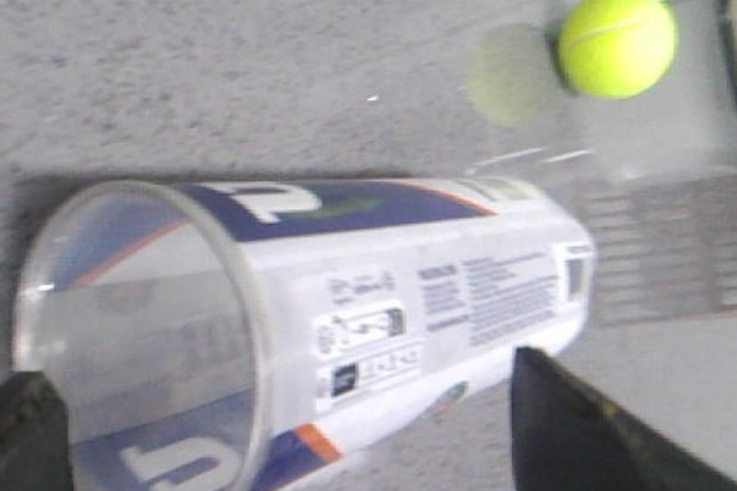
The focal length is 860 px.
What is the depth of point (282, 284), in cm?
16.7
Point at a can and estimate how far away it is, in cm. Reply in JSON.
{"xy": [321, 312], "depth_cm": 17.4}
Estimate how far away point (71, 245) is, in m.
0.20
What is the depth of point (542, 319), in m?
0.26
